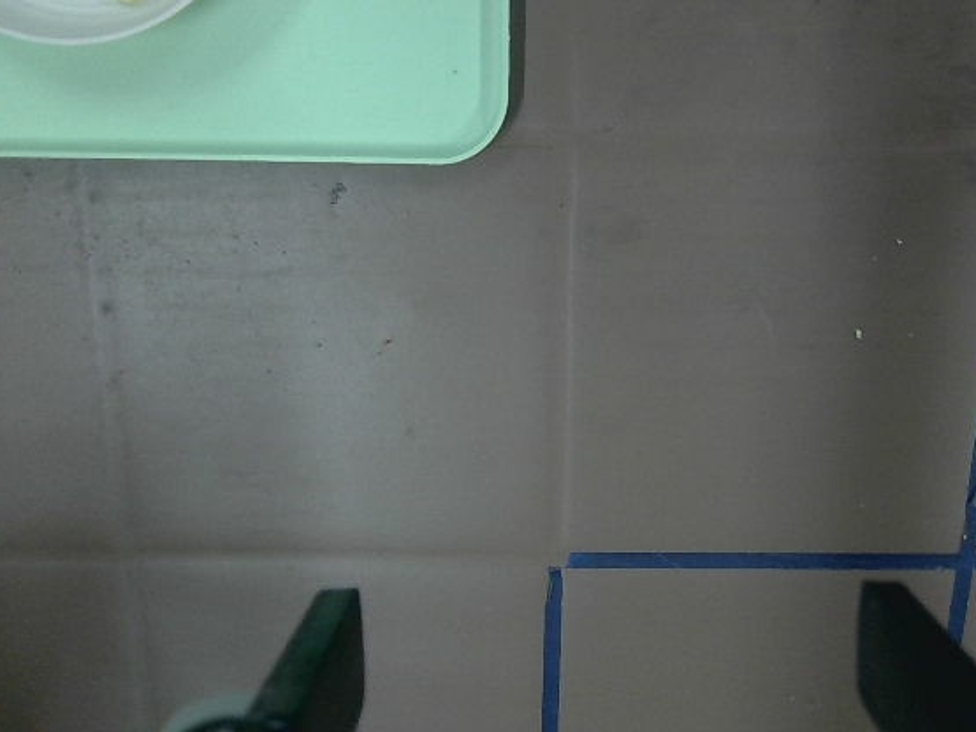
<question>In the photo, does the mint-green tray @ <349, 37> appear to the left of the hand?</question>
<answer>Yes.</answer>
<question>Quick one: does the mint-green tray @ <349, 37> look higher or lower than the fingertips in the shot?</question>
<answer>Higher.</answer>
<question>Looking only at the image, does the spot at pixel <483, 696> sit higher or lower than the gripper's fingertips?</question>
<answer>Lower.</answer>
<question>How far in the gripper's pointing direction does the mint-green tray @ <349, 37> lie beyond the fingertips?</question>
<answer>~10.0 in.</answer>
